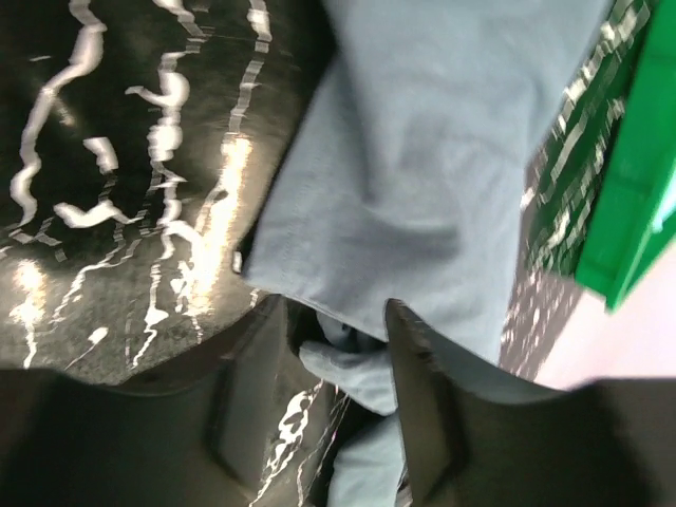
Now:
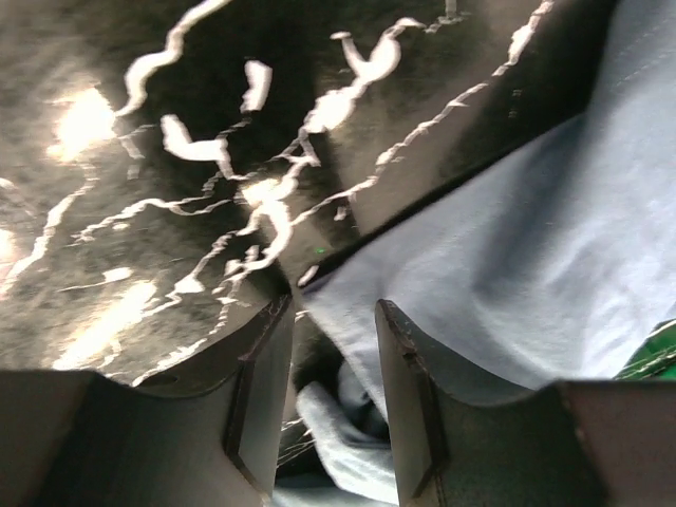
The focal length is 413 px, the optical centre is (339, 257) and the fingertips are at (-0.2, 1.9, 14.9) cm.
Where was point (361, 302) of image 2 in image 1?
[287, 258]
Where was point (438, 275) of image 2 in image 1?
[332, 206]
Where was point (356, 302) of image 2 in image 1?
[283, 260]
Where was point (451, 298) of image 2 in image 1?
[352, 217]
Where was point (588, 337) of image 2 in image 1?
[456, 185]
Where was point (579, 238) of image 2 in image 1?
[391, 121]
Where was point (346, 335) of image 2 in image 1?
[295, 288]
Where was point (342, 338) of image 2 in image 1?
[294, 292]
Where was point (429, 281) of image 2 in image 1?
[328, 215]
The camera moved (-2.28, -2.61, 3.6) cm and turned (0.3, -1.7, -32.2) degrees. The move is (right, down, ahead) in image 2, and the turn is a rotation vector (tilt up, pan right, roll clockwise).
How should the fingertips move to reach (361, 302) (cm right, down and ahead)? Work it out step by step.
Match in image 1: (287, 258)
Lens distortion: small
Without the rotation = (287, 258) rotated by (-0.3, 1.7, 32.2) degrees = (306, 236)
Parallax in y = 236 - 302 = -66 px
Pixels from centre = 236 - 257 = -21 px
Depth = (focal length × move down - pixels from centre × move ahead) / parallax = (413 × (-2.61) - (-21) × 3.6) / (-66) = (-1077.93 - (-75.6)) / (-66) = -1002.33 / (-66) = 15.2 cm
Right of the camera = (x - centre x) × depth / focal length = (361 - 339) × 15.2 / 413 = 0.8 cm
Down from the camera = (y - centre y) × depth / focal length = (302 - 257) × 15.2 / 413 = 1.7 cm
Offset = (right, down, depth) - fingertips = (0.8, 1.7, 15.2) - (-0.2, 1.9, 14.9) = (1.0, -0.2, 0.3) cm
Between the fingers? yes
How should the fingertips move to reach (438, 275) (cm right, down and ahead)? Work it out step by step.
Match in image 1: (332, 206)
Lens distortion: small
Without the rotation = (332, 206) rotated by (-0.3, 1.7, 32.2) degrees = (371, 216)
Parallax in x = 371 - 438 = -67 px
Pixels from centre = 371 - 339 = 32 px
Depth = (focal length × move right - pixels from centre × move ahead) / parallax = (413 × (-2.28) - 32 × 3.6) / (-67) = (-941.64 - 115.2) / (-67) = -1056.84 / (-67) = 15.8 cm
Right of the camera = (x - centre x) × depth / focal length = (438 - 339) × 15.8 / 413 = 3.8 cm
Down from the camera = (y - centre y) × depth / focal length = (275 - 257) × 15.8 / 413 = 0.7 cm
Offset = (right, down, depth) - fingertips = (3.8, 0.7, 15.8) - (-0.2, 1.9, 14.9) = (4.0, -1.2, 0.9) cm
Between the fingers? no
